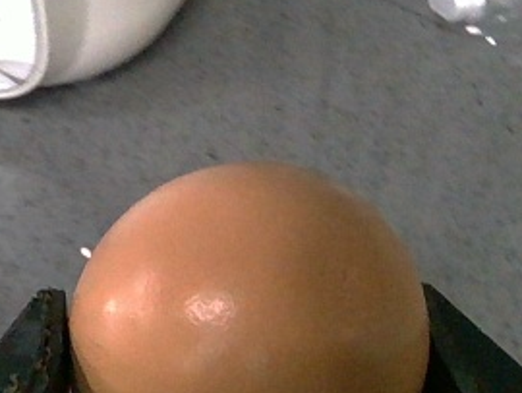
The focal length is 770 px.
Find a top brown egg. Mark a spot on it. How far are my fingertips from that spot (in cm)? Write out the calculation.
Where the fingertips would meet: at (216, 312), depth: about 10.0 cm
Top brown egg: at (250, 312), depth: about 8.1 cm
Ahead = object depth - fingertip depth = 8.1 - 10.0 = -1.9 cm
Right of the fingertips: about 0.2 cm
Down from the fingertips: about -0.4 cm
Straight-line distance = sqrt(ahead^2 + right^2 + down^2) = sqrt((-1.9)^2 + 0.2^2 + (-0.4)^2) = 2.0 cm
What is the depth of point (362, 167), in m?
0.339
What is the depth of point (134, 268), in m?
0.087
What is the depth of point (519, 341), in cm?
27.4
